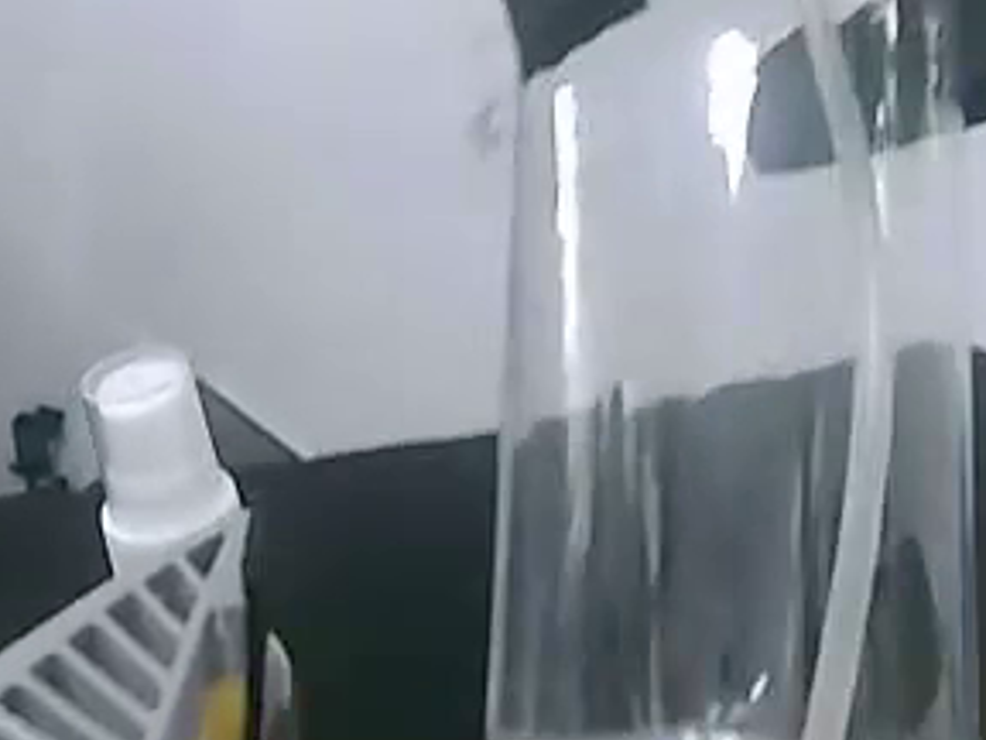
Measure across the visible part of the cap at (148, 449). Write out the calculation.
Physical size ≈ 1.5 cm
Opposite edges: (103, 465), (207, 430)
Size in pixels = √((207 − 103)² + (465 − 430)²) = 110 px
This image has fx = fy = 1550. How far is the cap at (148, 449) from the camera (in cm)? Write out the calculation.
Distance = focal length × physical size / size in pixels = 1550 × 1.5 / 110 = 21.1 cm
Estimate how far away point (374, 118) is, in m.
1.269
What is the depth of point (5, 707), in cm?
9.7
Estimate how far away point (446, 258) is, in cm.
122.0
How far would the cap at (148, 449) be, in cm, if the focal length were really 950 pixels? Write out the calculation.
Distance = focal length × physical size / size in pixels = 950 × 1.5 / 110 = 13.0 cm
